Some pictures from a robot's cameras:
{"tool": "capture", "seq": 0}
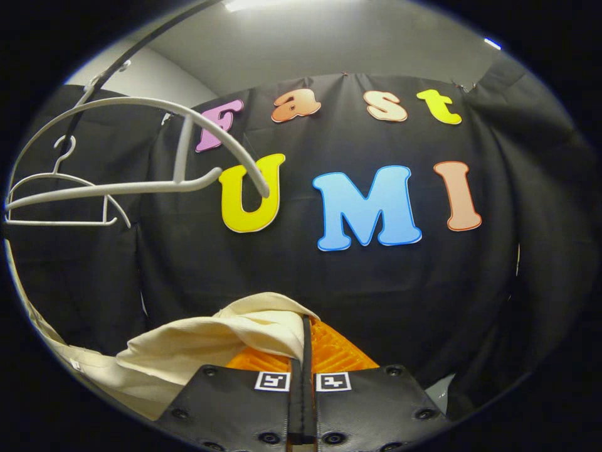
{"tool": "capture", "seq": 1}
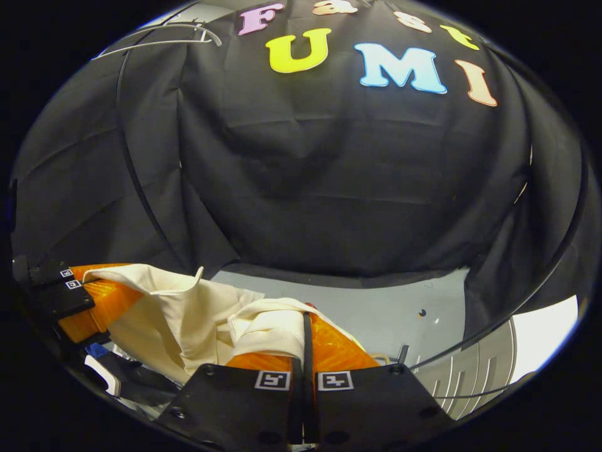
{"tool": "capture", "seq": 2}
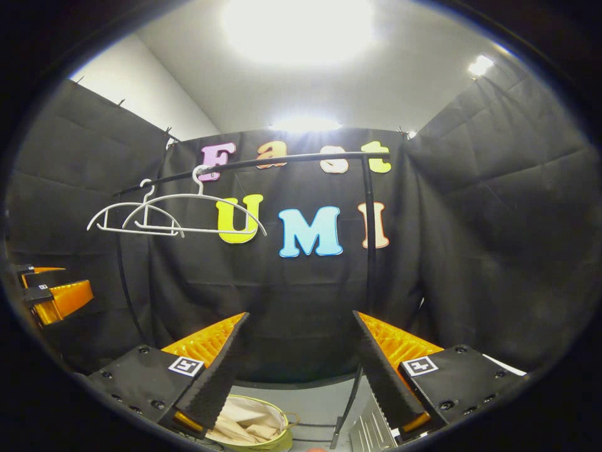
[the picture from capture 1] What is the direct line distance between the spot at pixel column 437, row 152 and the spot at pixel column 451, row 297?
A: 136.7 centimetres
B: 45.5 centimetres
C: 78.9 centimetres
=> C
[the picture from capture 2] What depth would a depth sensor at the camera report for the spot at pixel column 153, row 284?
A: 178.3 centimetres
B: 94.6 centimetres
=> B
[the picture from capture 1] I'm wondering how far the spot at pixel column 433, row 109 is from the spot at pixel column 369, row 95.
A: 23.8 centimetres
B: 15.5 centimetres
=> A
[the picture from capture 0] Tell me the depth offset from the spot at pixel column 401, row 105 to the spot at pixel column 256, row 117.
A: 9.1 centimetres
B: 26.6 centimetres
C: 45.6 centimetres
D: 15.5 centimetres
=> D
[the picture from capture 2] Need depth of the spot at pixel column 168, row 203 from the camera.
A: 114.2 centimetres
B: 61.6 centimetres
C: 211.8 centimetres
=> A
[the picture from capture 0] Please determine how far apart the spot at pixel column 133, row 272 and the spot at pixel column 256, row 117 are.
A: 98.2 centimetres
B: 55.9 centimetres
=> A
